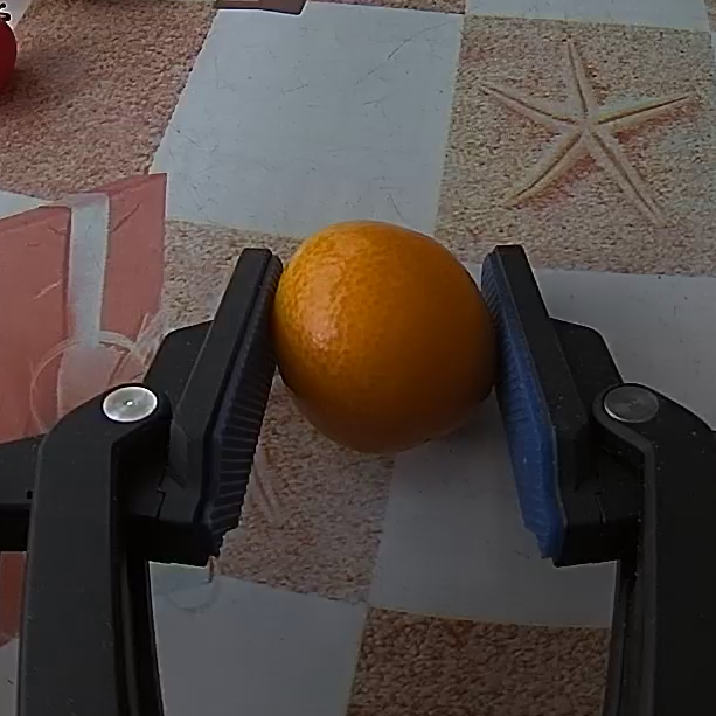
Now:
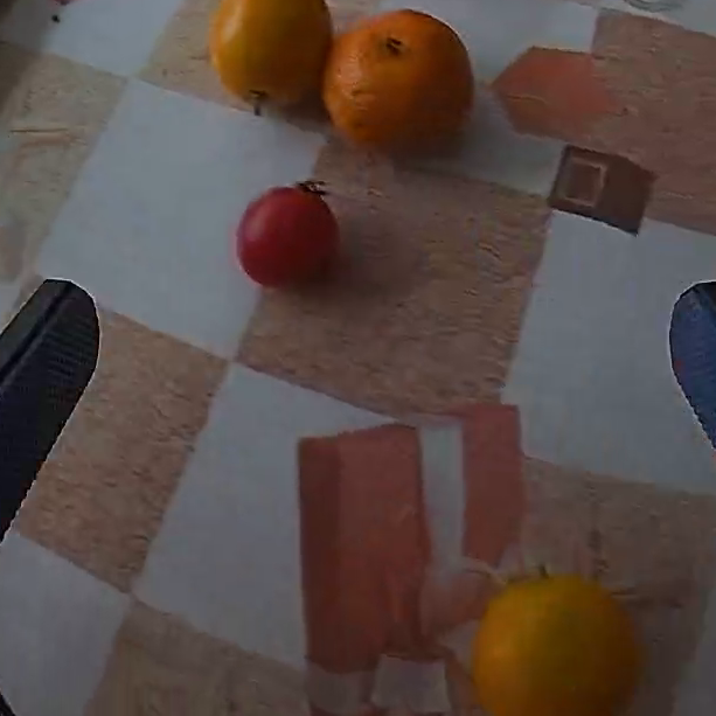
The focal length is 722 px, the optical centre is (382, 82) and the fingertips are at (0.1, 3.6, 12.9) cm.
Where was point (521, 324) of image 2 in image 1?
[175, 103]
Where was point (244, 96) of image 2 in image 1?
out of view
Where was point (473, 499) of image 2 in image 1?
[115, 267]
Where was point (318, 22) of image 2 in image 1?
out of view
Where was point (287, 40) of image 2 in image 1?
out of view
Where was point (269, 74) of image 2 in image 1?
out of view
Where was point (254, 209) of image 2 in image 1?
out of view
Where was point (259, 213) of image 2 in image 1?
out of view
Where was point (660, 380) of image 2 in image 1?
[316, 135]
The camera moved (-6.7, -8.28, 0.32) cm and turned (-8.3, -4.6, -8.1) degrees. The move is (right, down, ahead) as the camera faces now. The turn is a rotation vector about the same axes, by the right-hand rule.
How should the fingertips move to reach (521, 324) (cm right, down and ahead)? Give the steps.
Same point in image 1: (175, 103)
Lens distortion: large, but it mostly cancels out here
With the camera's turn undone = (175, 103) rotated by (8.3, 4.6, 8.1) degrees = (241, -26)
Shift in y = -26 - 324 = -350 px
Pixels from centre = -26 - 82 = -108 px
Depth = (focal length * move down - pixels from centre * move ahead) / shift = (722 * (-8.28) - (-108) * 0.32) / (-350) = (-5978.16 - (-34.56)) / (-350) = -5943.6 / (-350) = 17.0 cm
Right of the camera: about 3.4 cm
Down from the camera: about 6.0 cm
Offset = (right, down, depth) - fingertips = (3.4, 6.0, 17.0) - (0.1, 3.6, 12.9) = (3.3, 2.4, 4.1) cm
Would the fingertips close on that exact spot? no
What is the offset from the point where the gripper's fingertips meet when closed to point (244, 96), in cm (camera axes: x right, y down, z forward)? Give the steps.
Same point in image 1: out of view, so can't triangulate
Depth: about 18.7 cm
Right of the camera = (x - centre x) * depth / focal length = (244 - 382) * 18.7 / 722 = -3.6 cm
Down from the camera = (y - centre y) * depth / focal length = (96 - 82) * 18.7 / 722 = 0.4 cm
Offset = (right, down, depth) - fingertips = (-3.6, 0.4, 18.7) - (0.1, 3.6, 12.9) = (-3.7, -3.2, 5.8) cm
Would the fingertips close on that exact spot? no
